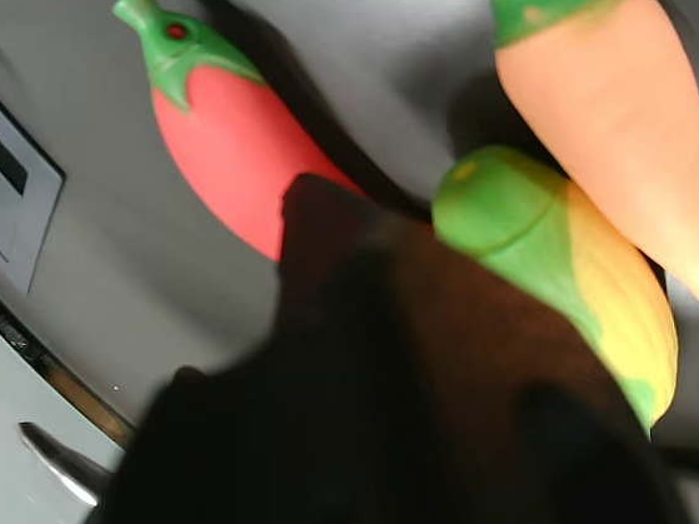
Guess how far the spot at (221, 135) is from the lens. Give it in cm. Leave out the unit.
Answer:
15.4
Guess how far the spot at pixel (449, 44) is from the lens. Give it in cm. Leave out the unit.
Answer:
14.5
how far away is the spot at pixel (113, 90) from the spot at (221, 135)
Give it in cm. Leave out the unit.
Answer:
8.9
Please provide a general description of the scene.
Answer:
Several brightly coloured, vegetable-shaped objects with green tops rest on a smooth grey surface. A dark, blurred shape, which may be part of the gripper, covers much of the lower part of the view. A pale surface with a shiny metallic piece is visible at the lower left.
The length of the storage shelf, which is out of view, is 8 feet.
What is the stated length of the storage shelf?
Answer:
8 feet
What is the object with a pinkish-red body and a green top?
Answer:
A toy vegetable resembling an eggplant
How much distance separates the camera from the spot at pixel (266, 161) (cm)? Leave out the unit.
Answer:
16.0
